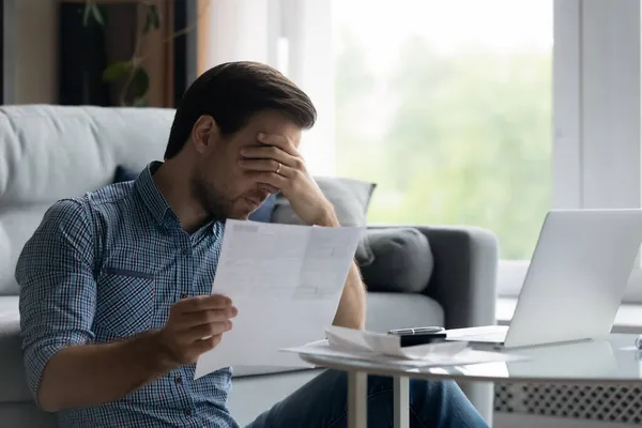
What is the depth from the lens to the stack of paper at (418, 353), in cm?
249.5
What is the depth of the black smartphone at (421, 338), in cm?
249.5
